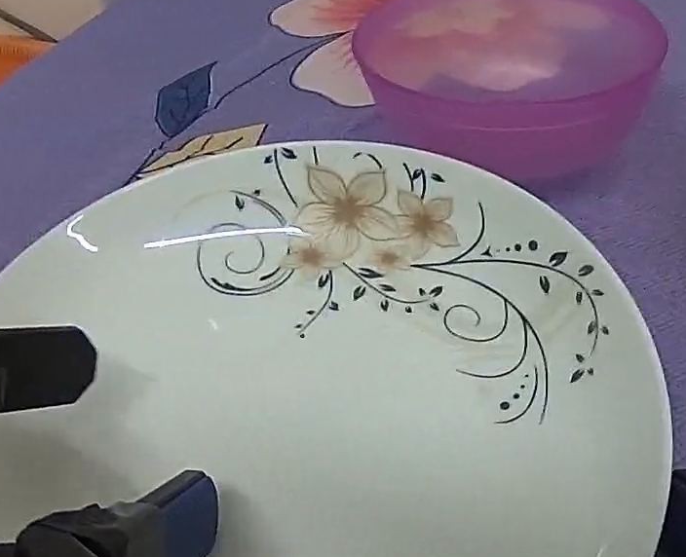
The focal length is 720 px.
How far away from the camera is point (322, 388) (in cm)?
16.3

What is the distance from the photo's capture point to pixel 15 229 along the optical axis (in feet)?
0.851

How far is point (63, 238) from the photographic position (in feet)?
0.591

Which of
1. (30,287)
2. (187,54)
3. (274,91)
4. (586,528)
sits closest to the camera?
(586,528)

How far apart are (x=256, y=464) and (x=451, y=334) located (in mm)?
52

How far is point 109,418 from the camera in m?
0.165

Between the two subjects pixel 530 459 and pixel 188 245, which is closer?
pixel 530 459

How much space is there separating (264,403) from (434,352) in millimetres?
40

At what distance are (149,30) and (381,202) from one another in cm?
25.1

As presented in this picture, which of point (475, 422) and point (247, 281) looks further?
point (247, 281)

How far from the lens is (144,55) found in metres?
0.345

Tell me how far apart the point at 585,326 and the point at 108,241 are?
120 mm

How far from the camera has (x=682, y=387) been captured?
164 millimetres

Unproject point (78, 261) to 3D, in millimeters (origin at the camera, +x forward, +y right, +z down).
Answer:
(180, -69, -5)

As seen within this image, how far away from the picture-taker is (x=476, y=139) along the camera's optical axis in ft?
0.653

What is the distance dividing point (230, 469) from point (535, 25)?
0.190 metres

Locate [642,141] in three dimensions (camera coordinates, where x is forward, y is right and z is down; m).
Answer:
(0.235, 0.103, -0.049)

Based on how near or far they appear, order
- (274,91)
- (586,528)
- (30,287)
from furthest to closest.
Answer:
(274,91) > (30,287) > (586,528)

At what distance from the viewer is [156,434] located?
162mm

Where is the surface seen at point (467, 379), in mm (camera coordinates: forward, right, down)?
(154, 26, 22)

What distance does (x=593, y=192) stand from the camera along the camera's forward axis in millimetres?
219

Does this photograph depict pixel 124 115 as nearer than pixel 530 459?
No
